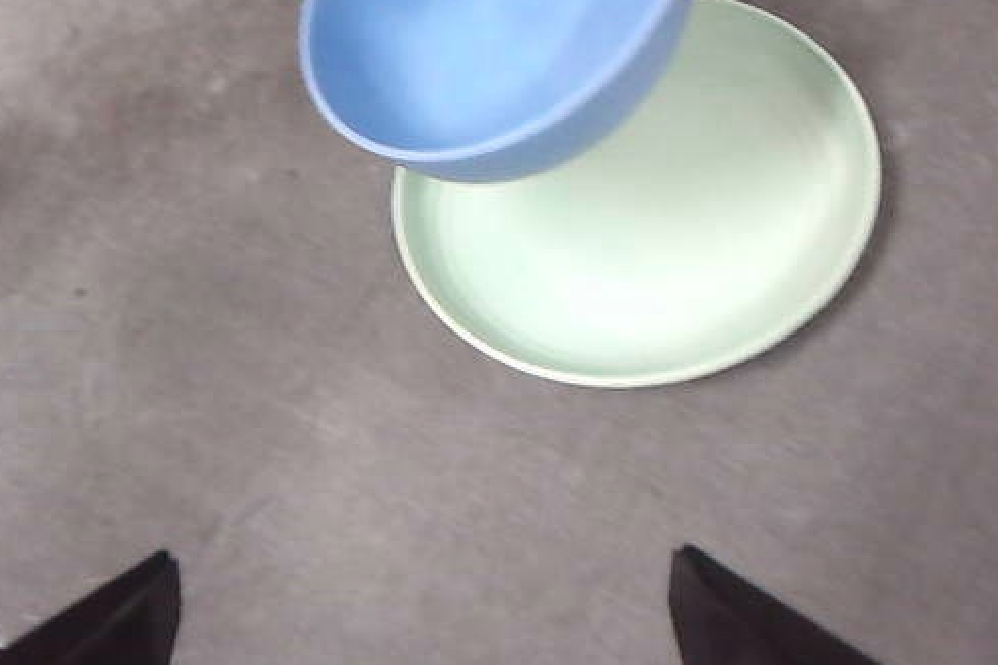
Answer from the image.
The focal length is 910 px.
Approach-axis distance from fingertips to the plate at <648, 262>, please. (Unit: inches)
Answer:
10.9 inches ahead.
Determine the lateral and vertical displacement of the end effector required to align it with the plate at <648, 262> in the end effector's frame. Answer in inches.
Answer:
Move the gripper 3.8 inches to the right and 1.2 inches down.
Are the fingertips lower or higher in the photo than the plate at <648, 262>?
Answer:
The fingertips are lower in the photo.
